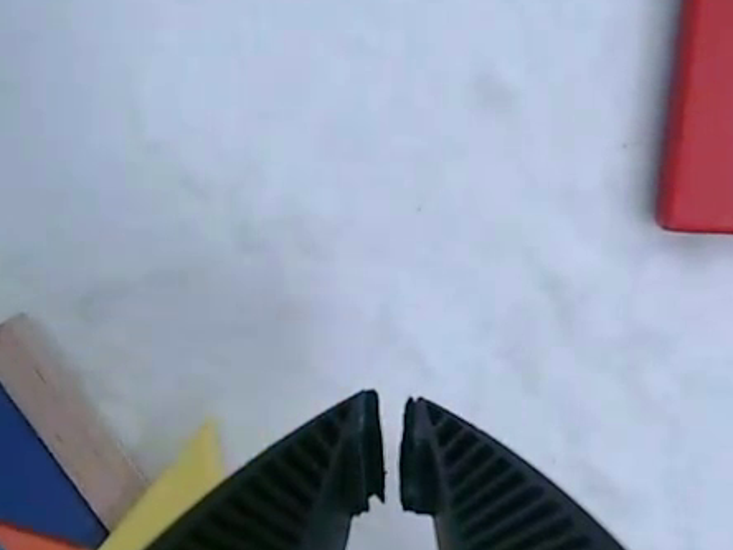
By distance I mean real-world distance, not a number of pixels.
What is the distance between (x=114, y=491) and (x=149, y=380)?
3.0 cm

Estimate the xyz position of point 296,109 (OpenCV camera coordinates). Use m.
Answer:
(-0.014, -0.032, 0.148)

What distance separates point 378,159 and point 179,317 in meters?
0.057

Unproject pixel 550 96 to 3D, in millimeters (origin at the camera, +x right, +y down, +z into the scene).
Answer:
(34, -33, 139)

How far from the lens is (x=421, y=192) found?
0.485ft

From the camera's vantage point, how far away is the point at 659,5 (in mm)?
132

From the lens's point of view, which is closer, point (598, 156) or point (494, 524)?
point (494, 524)

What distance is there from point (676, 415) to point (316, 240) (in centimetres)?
8.2

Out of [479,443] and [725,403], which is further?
[725,403]

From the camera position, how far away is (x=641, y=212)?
0.141 meters

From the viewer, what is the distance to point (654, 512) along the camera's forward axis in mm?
157

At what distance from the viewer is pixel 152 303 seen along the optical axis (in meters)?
0.166

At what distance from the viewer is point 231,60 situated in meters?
0.148

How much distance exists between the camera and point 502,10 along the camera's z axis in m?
0.137

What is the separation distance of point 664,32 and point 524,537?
92 mm

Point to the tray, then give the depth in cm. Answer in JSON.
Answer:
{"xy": [10, 359], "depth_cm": 17.1}

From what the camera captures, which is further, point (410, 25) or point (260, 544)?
point (410, 25)

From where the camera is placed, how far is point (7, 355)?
0.171 meters
